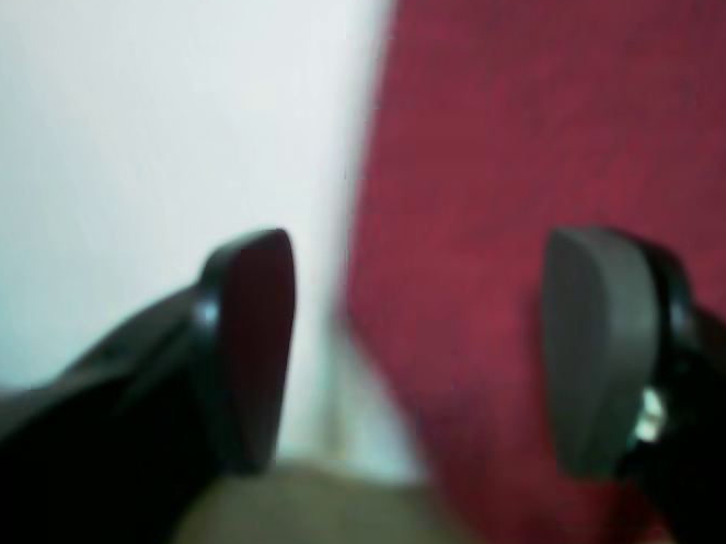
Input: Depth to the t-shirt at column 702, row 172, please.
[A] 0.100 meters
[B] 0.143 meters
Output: [B] 0.143 meters
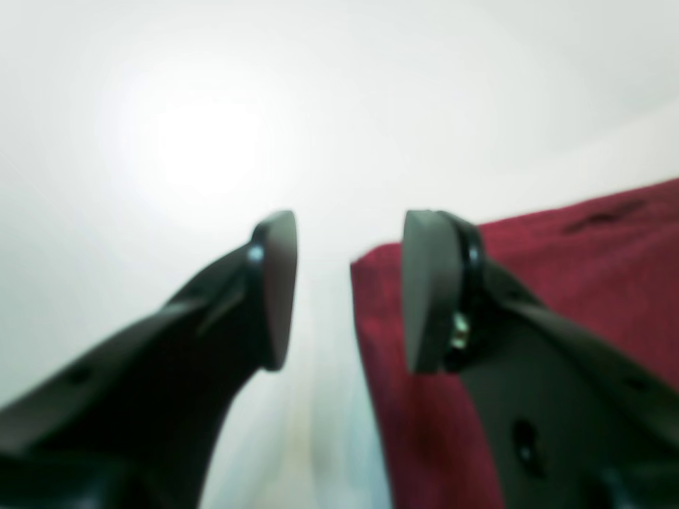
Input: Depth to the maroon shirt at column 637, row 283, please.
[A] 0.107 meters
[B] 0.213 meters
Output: [B] 0.213 meters
